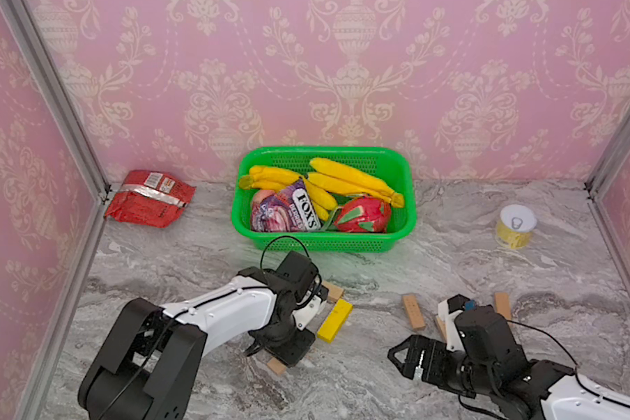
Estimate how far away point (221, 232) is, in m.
1.15
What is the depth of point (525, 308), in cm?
102.4
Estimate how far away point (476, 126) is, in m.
1.13
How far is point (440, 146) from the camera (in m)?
1.18
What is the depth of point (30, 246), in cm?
98.7
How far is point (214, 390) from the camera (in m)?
0.92
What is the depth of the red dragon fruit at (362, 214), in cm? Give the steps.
Endpoints: (333, 214), (392, 214)
Physical span: about 12.2 cm
Span in pixels = 392 - 333 = 59 px
Focal length: about 520 px
Distance from the camera = focal length * physical span / span in pixels = 520 * 12.2 / 59 = 107.5 cm
